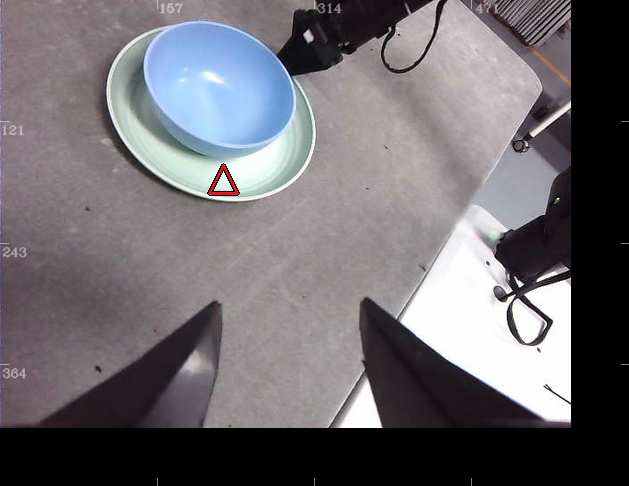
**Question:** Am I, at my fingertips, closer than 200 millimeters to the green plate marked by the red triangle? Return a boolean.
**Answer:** false

